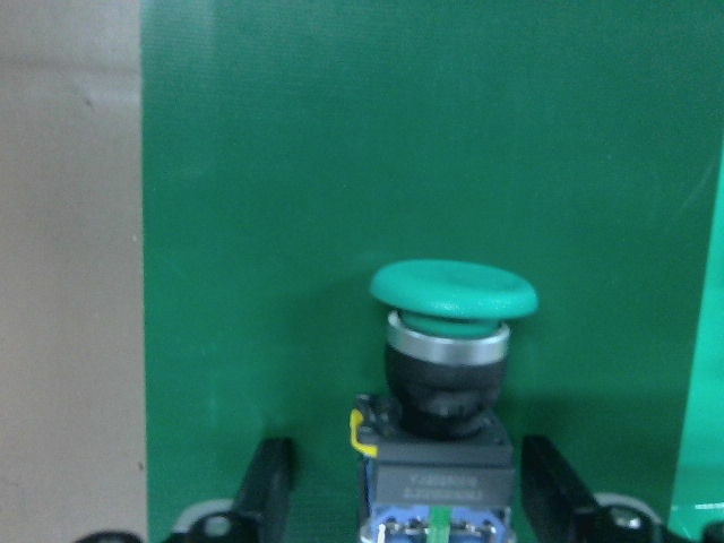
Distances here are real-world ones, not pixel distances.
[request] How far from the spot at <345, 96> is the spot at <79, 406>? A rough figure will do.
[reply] 7 inches
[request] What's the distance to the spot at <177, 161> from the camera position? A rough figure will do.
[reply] 5 inches
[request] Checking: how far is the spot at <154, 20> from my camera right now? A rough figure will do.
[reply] 5 inches
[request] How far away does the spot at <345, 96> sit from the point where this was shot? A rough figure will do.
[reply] 5 inches
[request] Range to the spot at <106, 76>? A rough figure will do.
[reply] 8 inches
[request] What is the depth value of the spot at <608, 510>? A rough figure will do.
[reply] 4 inches
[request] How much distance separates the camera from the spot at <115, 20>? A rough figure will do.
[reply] 8 inches
